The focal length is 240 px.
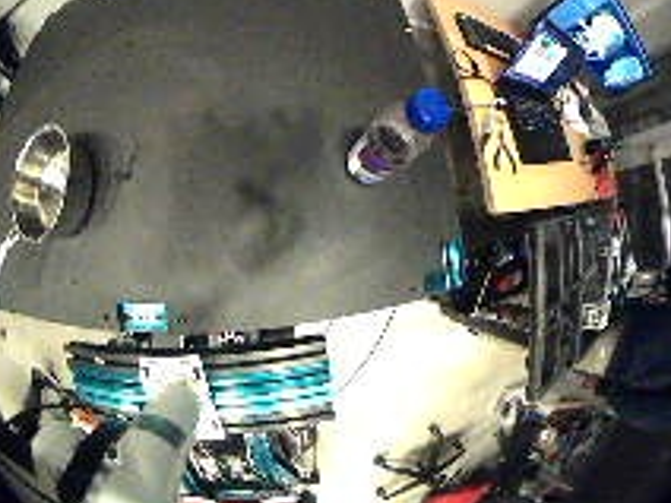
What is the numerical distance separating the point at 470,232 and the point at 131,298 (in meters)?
1.169

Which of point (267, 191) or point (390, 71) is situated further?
point (390, 71)

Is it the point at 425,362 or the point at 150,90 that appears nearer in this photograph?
the point at 150,90

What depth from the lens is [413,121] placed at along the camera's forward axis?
19.6 centimetres

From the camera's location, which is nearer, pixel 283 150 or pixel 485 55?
pixel 283 150

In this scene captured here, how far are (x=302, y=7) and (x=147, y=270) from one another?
0.604m

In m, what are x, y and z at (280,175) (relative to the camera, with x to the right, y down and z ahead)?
(-0.086, -0.115, 0.358)

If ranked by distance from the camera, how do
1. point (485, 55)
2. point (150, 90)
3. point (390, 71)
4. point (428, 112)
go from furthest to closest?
point (485, 55), point (390, 71), point (150, 90), point (428, 112)

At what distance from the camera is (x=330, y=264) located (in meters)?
0.374

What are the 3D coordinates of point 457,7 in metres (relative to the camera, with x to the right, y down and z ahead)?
(0.393, -0.737, 0.462)

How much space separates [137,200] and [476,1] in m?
1.127

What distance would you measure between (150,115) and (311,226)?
0.344 m

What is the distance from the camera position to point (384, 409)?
4.272 ft

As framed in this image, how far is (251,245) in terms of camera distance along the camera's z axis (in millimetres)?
350

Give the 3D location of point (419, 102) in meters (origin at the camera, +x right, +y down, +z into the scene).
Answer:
(0.076, -0.129, 0.184)

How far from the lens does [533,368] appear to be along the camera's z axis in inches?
16.75

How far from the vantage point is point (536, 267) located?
0.415 m

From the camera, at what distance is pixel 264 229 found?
1.161 ft

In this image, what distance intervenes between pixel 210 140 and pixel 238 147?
1.96 inches

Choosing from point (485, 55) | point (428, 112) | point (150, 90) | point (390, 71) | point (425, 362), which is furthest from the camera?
point (425, 362)

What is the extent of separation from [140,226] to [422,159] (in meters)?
0.490

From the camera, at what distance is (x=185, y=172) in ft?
1.075

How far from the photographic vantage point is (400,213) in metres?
0.399
